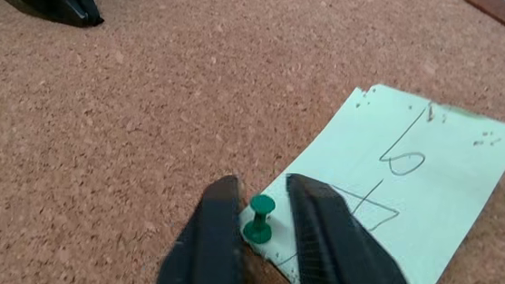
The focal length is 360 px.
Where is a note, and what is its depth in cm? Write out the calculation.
Location: (416, 165)
Edge pixels: (307, 147), (459, 243)
Size in the image = sqrt((459 - 307)^2 + (243 - 147)^2) = 180 px
Actual size: about 5.2 cm
Distance from the camera = focal length * actual size / size in the image = 360 * 5.2 / 180 = 10.4 cm
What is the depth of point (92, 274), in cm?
9.3
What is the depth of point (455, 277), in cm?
9.5
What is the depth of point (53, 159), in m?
0.12
